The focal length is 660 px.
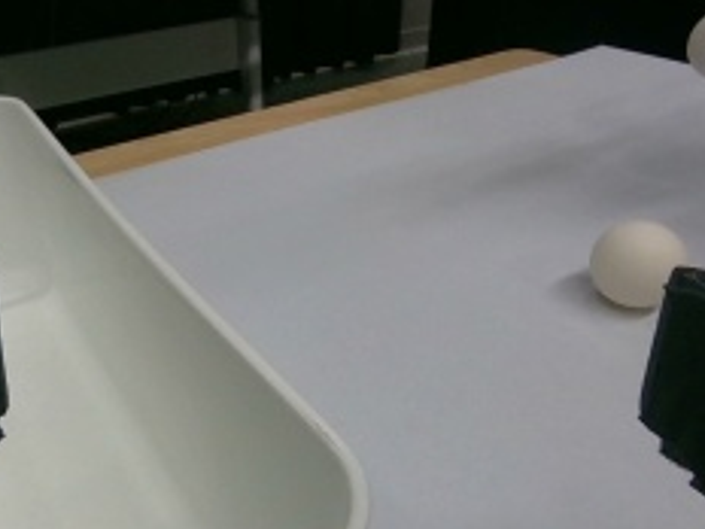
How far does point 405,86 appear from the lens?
631 mm

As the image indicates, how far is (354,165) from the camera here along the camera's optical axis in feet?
1.509

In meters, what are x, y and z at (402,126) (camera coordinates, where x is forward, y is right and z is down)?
(0.527, 0.038, -0.108)

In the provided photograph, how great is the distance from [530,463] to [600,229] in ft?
0.624

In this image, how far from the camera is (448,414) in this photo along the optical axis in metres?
0.267

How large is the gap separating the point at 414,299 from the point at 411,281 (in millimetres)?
16

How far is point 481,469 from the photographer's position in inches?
9.66

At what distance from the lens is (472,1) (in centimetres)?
143.1

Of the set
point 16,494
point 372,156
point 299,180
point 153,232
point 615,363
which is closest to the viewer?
point 16,494

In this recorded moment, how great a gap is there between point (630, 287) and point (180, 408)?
8.51 inches

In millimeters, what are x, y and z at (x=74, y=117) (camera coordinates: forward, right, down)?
(2052, -907, -483)

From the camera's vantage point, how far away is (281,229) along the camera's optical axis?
1.262 ft

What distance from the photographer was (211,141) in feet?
1.691

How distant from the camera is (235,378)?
0.493 feet

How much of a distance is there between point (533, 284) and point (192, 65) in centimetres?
157.4

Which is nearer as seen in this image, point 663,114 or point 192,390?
point 192,390

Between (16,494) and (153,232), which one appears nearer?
(16,494)

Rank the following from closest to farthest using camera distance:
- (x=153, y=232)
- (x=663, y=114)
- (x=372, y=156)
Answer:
(x=153, y=232) < (x=372, y=156) < (x=663, y=114)

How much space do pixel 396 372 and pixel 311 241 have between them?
11.4cm

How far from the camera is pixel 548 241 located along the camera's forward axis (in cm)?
38.4

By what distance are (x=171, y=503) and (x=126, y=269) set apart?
8.3 cm

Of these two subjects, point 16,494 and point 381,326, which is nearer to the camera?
point 16,494

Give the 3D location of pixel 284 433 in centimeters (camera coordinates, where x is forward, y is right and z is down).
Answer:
(13.7, -1.5, 3.5)
